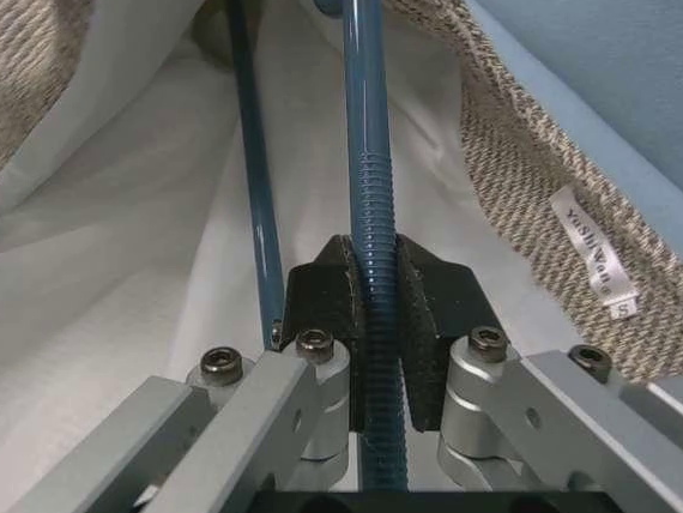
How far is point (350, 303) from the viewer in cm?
12.7

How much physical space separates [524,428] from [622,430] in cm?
2.3

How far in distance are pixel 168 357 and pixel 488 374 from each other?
0.128 metres

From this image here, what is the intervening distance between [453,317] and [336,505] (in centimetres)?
6.6

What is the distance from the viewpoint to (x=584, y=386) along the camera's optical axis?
0.087m

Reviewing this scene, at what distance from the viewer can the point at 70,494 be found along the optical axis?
68 mm

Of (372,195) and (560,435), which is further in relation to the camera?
(372,195)

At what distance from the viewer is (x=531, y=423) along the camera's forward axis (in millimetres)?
93

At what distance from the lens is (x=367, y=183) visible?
0.164m

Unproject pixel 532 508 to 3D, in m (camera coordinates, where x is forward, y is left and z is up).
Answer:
(0.070, -0.031, -0.042)

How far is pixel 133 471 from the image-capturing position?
7.6 cm

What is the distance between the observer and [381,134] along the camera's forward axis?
17.0 centimetres

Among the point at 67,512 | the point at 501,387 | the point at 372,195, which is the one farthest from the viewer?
the point at 372,195

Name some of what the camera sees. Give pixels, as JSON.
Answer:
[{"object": "blue hanger", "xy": [372, 155]}]

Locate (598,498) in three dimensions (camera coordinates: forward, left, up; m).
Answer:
(0.071, -0.043, -0.040)

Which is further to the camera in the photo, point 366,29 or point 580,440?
point 366,29

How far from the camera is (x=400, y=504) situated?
68mm

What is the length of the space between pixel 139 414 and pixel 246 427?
0.081ft
